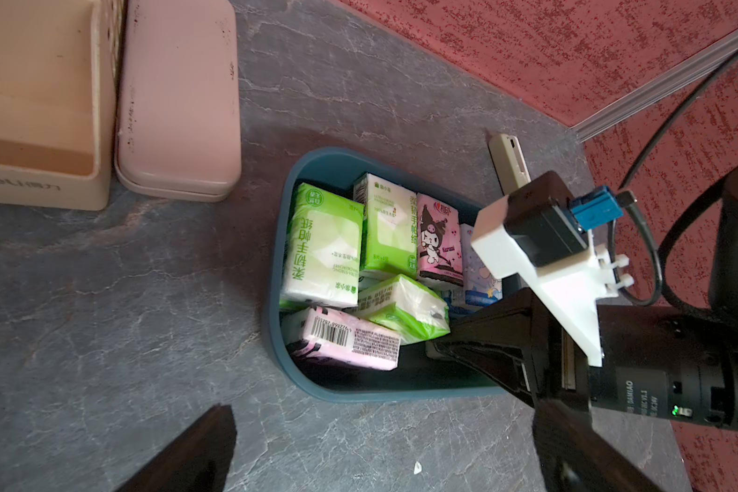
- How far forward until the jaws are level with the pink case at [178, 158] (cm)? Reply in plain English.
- In the pointing direction, the distance still to close between the jaws and the pink case at [178, 158] is 14.2 centimetres.
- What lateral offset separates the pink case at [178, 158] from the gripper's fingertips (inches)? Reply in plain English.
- Seen from the wrist camera, the pink case at [178, 158] is offset from the fingertips by 5.3 inches left.
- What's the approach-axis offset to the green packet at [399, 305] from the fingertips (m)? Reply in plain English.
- Looking down the gripper's axis, the fingertips are behind the green packet at [399, 305] by 0.108 metres.
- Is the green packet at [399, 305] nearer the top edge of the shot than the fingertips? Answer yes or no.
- Yes.
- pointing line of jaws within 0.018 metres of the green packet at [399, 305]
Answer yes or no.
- No
